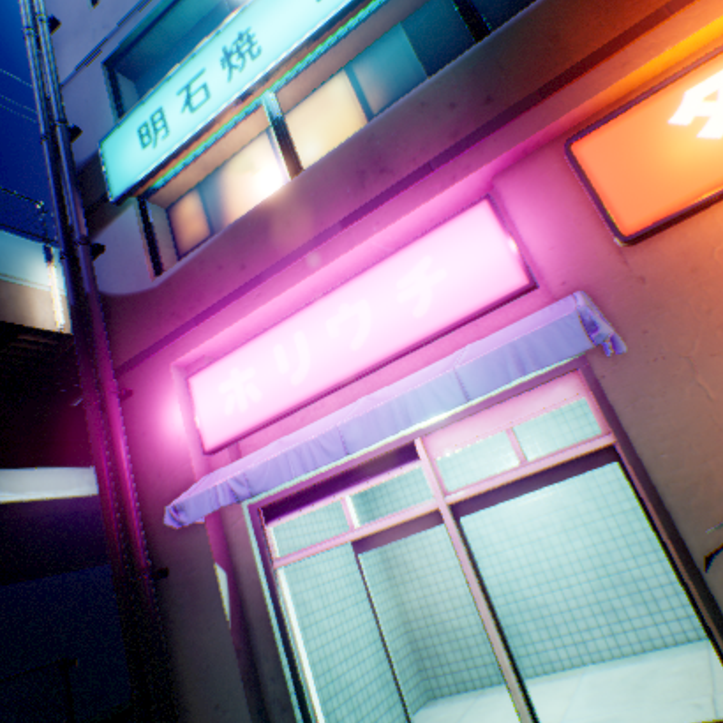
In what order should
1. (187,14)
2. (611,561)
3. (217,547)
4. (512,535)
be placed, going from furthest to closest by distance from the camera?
1. (187,14)
2. (512,535)
3. (611,561)
4. (217,547)

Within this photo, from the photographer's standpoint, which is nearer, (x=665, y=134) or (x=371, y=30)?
(x=665, y=134)

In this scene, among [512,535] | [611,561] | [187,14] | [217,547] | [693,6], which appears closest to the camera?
[693,6]

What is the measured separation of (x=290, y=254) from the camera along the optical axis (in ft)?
23.0

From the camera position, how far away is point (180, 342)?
7719 millimetres

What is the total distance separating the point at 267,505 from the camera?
7211 millimetres

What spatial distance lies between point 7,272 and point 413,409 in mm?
11790

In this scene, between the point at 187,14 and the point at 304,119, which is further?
the point at 187,14

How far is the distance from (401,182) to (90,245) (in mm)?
5254

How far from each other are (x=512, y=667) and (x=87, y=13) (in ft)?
40.6

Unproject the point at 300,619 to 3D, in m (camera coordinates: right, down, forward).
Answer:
(-0.79, 3.22, 7.23)

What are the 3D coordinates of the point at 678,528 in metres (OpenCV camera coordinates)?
(2.65, 1.39, 5.00)

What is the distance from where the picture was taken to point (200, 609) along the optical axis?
6.96 m

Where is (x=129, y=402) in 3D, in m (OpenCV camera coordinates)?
(-3.39, 0.59, 8.06)

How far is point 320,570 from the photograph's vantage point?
8.00 meters

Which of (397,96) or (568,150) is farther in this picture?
(397,96)

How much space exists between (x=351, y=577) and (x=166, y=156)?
6.90m

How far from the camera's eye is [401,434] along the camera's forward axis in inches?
258

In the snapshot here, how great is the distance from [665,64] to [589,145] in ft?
3.23

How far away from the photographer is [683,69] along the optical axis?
205 inches

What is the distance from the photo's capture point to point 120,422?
769 cm

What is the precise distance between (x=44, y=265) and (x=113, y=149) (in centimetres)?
632

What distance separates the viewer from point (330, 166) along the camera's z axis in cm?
688
